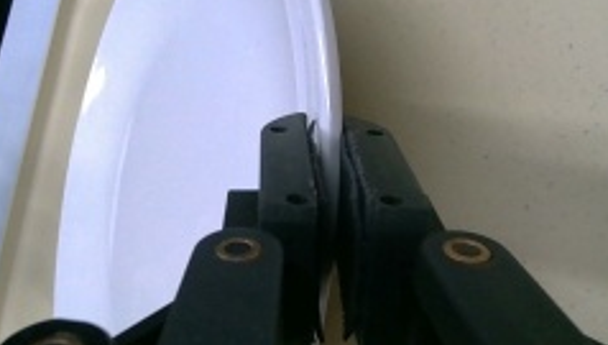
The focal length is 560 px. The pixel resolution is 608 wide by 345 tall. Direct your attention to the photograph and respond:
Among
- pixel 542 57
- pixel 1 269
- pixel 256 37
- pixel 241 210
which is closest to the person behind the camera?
pixel 241 210

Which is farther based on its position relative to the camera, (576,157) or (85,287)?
(85,287)

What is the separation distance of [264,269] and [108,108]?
0.200m

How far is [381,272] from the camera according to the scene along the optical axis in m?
0.076

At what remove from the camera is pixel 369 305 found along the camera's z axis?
7.8cm

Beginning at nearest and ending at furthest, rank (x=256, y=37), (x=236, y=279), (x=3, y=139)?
(x=236, y=279), (x=256, y=37), (x=3, y=139)

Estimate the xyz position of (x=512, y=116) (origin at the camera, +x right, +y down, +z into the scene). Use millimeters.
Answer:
(43, -12, 116)

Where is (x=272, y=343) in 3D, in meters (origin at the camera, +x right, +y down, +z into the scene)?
(-0.003, 0.017, 0.056)

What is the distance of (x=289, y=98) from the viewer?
6.32 inches

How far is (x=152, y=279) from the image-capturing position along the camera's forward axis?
0.210 meters

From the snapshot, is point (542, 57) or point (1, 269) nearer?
point (542, 57)

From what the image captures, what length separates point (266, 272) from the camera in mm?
67

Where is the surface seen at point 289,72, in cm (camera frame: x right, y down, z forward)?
(-0.4, -2.9, 16.1)

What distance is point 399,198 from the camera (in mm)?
78

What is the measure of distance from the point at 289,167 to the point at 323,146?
0.010 m

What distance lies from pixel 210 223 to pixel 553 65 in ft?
0.388

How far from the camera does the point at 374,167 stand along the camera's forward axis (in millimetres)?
86

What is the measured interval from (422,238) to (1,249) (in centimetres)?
31.6

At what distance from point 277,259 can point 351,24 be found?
0.334 ft

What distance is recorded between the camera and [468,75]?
0.410 ft

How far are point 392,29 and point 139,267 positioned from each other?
137 mm

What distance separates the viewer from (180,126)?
21.1cm

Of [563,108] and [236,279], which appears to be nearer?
[236,279]
